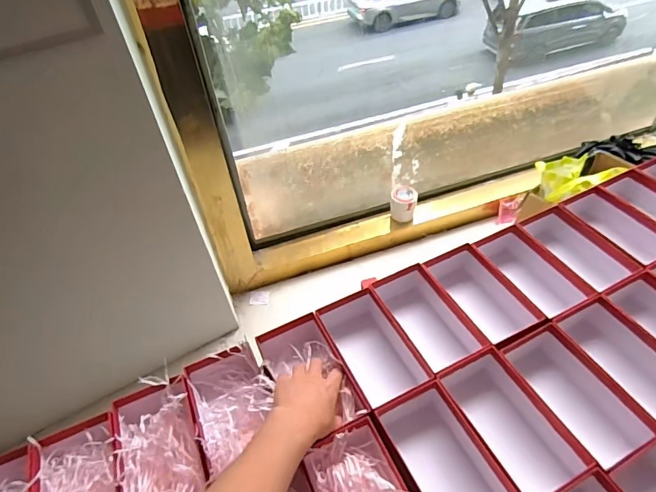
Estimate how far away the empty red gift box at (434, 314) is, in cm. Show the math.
Edges: (398, 277), (459, 360)
Actual size ~ 14.5 cm
Apparent size = sqrt((459 - 398)**2 + (360 - 277)**2) = 103 px
Focal length ~ 440 px
Distance = focal length * actual size / apparent size = 440 * 14.5 / 103 = 61.9 cm
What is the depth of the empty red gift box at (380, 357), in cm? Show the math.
Edges: (347, 302), (401, 394)
Actual size ~ 14.6 cm
Apparent size = sqrt((401 - 347)**2 + (394 - 302)**2) = 107 px
Distance = focal length * actual size / apparent size = 440 * 14.6 / 107 = 60.0 cm
